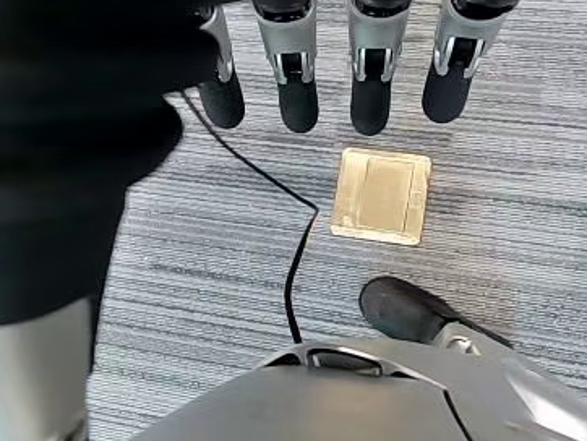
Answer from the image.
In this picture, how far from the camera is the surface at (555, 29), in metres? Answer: 0.608
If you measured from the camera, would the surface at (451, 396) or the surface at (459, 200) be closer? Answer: surface at (451, 396)
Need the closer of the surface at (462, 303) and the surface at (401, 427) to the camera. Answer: surface at (401, 427)
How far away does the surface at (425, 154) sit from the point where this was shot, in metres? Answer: 0.618
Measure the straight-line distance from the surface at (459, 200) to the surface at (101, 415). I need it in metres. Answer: 0.513
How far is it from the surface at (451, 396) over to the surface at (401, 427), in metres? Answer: 0.031
